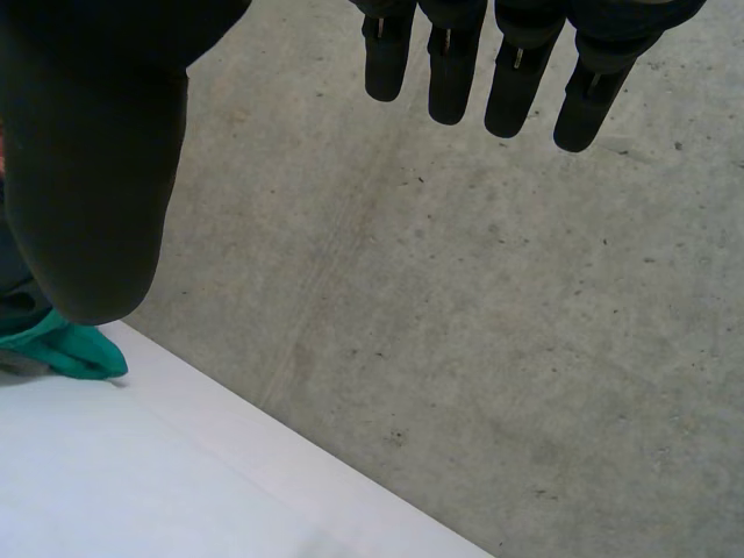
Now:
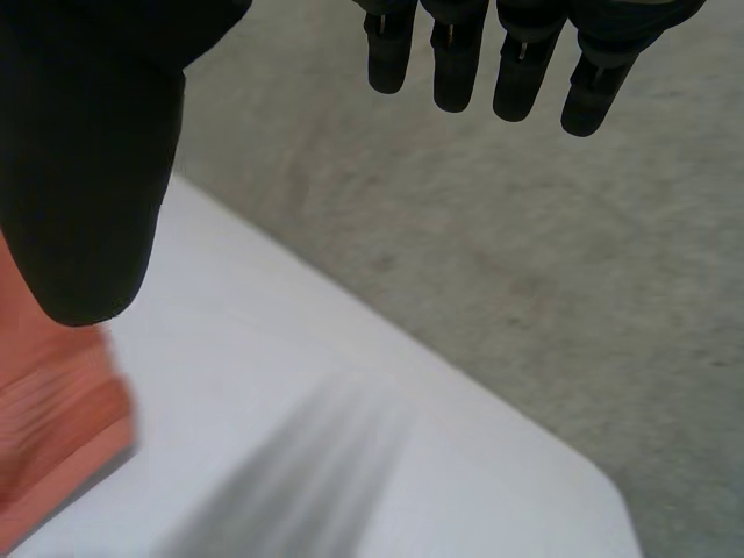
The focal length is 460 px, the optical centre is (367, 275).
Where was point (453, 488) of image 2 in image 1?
out of view
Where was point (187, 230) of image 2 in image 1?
[195, 426]
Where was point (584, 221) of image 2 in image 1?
[592, 382]
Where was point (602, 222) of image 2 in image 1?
[610, 382]
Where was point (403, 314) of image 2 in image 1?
[422, 493]
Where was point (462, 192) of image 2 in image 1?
[467, 361]
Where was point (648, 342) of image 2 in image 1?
[686, 507]
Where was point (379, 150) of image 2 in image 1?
[382, 326]
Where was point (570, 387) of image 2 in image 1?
out of view
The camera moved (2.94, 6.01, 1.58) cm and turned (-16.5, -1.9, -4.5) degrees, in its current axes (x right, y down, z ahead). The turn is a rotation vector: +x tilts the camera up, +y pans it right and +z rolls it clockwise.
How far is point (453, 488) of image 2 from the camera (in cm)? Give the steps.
In image 1: out of view, so can't triangulate
Estimated depth ≈ 42.6 cm
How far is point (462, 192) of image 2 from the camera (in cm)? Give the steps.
In image 1: (467, 361)
Lens distortion: small
Without the rotation = (467, 361) rotated by (16.5, 1.9, 4.5) degrees = (480, 236)
Shift in y = 236 − 192 = 44 px
Pixels from centre = 236 − 275 = -39 px
Depth = (focal length × move down − pixels from centre × move ahead) / shift = (460 × 6.01 − (-39) × 1.58) / 44 = (2764.6 − (-61.62)) / 44 = 2826.22 / 44 = 64.2 cm
